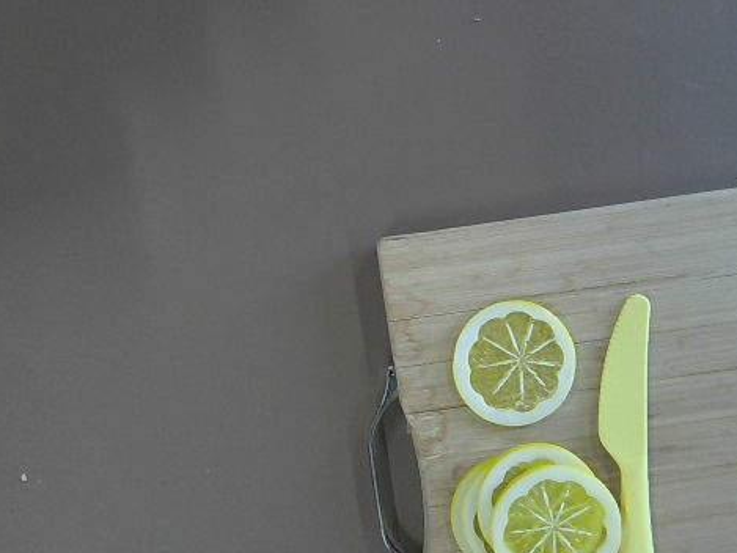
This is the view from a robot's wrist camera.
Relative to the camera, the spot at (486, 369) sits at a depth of 13.5 inches.
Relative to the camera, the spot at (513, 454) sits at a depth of 13.2 inches.
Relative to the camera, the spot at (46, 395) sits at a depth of 14.0 inches.
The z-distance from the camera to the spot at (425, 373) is 13.6 inches.
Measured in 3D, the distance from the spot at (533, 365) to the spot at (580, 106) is 5.2 inches.
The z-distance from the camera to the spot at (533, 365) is 13.5 inches.
